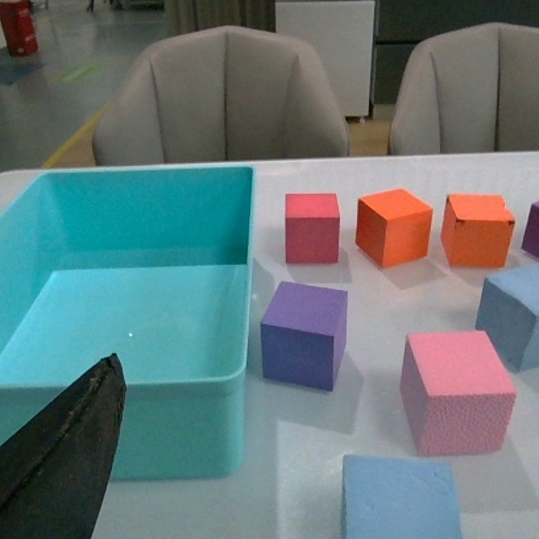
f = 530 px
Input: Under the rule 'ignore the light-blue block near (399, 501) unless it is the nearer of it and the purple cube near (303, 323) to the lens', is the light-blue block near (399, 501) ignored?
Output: no
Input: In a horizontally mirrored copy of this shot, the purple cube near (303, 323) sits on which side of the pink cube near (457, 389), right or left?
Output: right
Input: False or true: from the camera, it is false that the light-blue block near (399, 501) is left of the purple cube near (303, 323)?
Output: true
